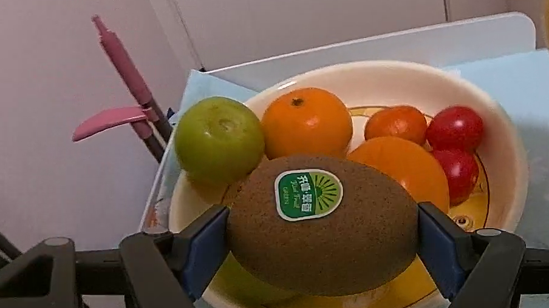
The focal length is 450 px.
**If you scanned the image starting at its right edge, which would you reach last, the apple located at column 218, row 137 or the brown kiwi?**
the apple

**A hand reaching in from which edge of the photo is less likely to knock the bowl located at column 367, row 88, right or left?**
left

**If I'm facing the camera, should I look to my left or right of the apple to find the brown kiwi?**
left

